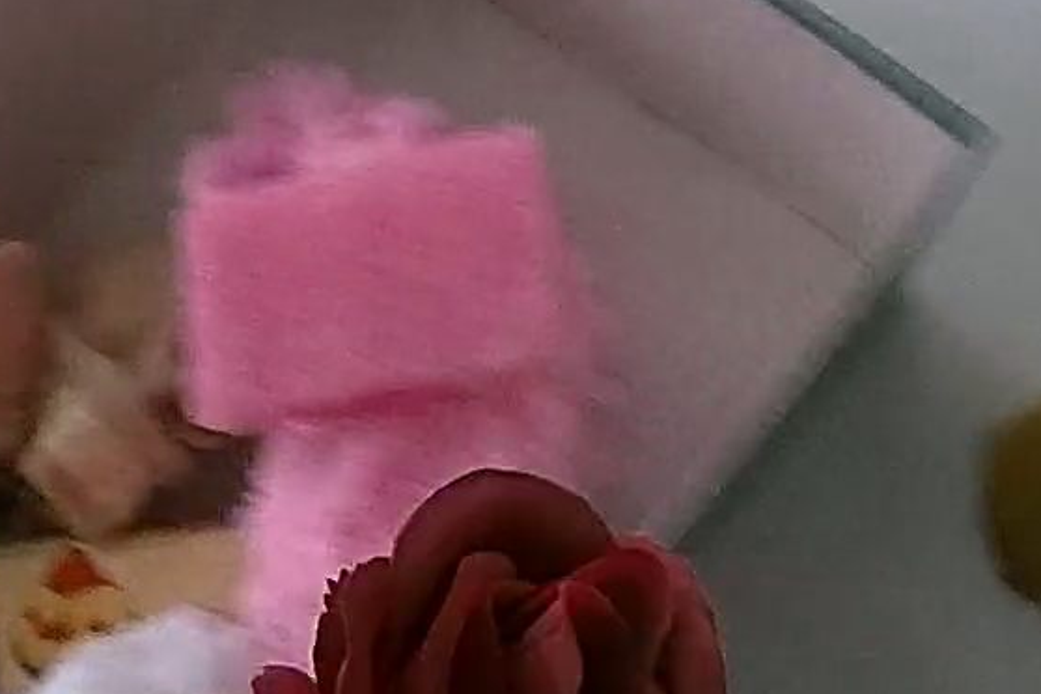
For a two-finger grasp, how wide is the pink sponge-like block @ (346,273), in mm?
around 67 millimetres
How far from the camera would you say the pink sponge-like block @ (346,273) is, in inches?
around 7.4 inches
